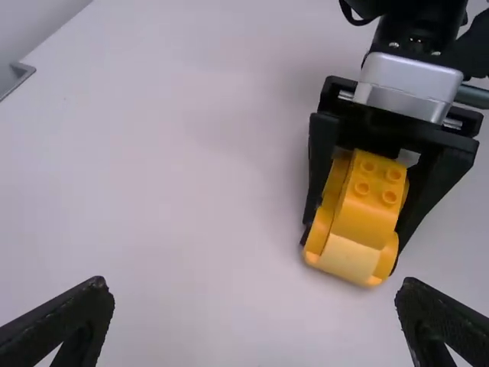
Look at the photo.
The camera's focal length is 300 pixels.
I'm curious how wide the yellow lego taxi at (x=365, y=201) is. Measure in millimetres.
Approximately 49 mm.

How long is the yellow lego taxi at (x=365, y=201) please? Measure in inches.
Around 3 in long.

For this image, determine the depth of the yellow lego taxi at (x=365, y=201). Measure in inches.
Estimated at 7 in.

